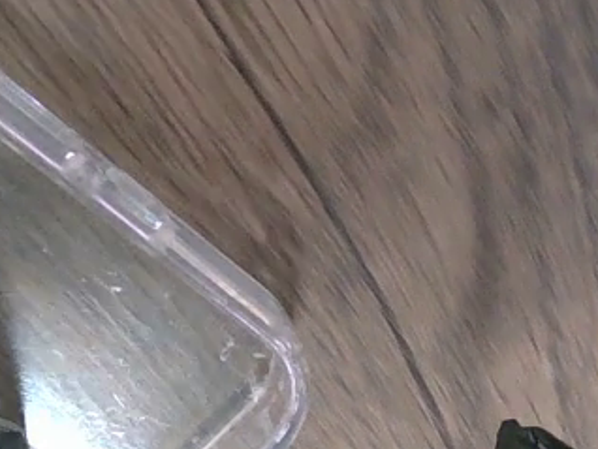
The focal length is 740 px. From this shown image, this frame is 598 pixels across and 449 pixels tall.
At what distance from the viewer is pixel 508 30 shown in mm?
92

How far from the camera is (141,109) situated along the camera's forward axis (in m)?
0.084

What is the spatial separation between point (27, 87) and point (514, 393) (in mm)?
84

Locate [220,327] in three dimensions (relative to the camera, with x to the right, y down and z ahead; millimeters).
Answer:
(-10, 14, 98)

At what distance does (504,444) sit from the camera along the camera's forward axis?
0.306ft

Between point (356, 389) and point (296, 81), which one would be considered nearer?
point (296, 81)

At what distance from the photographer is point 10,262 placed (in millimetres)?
87

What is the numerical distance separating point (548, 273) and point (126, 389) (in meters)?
0.062

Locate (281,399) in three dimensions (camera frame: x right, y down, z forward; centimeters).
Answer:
(-0.3, 2.5, 10.5)

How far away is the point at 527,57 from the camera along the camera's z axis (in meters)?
0.094

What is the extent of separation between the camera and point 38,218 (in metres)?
0.086

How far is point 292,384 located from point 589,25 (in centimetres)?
6.2

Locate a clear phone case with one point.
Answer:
[119,294]

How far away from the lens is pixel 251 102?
87 mm

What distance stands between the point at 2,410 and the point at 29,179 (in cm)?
3.2

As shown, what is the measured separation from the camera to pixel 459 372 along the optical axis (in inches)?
4.40
